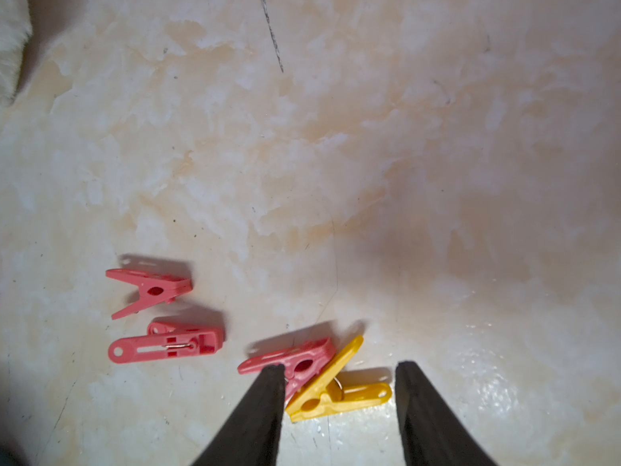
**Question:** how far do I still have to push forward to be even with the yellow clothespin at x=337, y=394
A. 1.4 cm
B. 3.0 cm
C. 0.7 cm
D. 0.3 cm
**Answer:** B. 3.0 cm

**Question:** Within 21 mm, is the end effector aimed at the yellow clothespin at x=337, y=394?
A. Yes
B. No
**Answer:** B. No

